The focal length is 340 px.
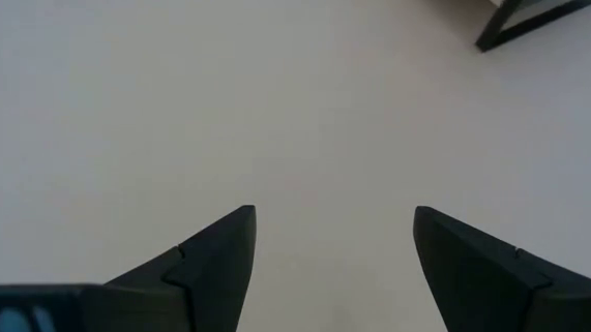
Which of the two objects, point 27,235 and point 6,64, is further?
point 6,64

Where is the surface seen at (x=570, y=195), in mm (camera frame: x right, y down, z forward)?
(171, 19, 201)

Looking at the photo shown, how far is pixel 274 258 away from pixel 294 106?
0.104 m

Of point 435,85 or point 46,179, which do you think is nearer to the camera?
point 46,179

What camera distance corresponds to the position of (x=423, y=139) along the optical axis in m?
0.220

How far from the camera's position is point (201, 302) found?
66 mm

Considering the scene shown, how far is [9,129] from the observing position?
21.8 cm

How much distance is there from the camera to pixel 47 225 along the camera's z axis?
189 mm

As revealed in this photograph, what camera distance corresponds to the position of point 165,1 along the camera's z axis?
27.7cm

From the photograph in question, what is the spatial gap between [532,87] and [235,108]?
22.0 cm

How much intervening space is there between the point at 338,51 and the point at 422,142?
96mm

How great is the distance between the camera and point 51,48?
0.250 m

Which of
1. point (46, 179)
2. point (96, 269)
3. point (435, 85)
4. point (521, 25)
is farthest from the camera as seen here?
point (521, 25)

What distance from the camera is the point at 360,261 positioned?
0.597 ft

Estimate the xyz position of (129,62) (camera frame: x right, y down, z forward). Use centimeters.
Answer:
(-12.1, -7.6, 24.6)

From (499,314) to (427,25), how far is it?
0.262 meters

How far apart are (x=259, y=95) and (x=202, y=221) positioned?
96 millimetres

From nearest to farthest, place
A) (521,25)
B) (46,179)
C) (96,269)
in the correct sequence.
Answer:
(96,269) < (46,179) < (521,25)

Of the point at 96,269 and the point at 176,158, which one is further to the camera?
the point at 176,158

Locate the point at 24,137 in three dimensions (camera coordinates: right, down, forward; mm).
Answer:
(-172, -18, 216)

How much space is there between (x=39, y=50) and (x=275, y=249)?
0.230 metres

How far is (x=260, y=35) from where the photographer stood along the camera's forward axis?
0.860 ft

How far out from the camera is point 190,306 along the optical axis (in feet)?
0.201
